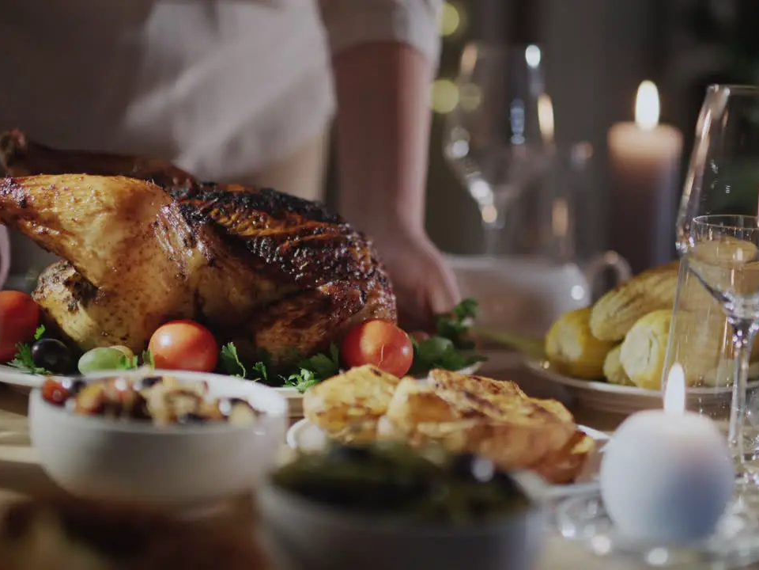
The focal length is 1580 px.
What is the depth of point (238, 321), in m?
1.089
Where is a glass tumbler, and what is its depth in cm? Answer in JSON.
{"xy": [719, 363], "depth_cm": 92.8}
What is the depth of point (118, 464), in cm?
76.5
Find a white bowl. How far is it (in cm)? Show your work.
Position in the image: (387, 541)
Opposite edges: (263, 530), (540, 550)
Apparent span = √((540 - 263)² + (550 - 530)²) = 278 px
Actual span ≈ 12.2 cm
Depth = focal length × actual span / apparent span = 1580 × 12.2 / 278 = 69.3 cm
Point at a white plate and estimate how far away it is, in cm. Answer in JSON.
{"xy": [37, 378], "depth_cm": 97.8}
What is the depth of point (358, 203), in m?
1.429
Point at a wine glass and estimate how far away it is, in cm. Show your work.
Position in the image: (756, 228)
Opposite edges: (749, 505), (756, 89)
Apparent span = √((756 - 749)² + (505 - 89)²) = 416 px
Actual span ≈ 23.6 cm
Depth = focal length × actual span / apparent span = 1580 × 23.6 / 416 = 89.6 cm
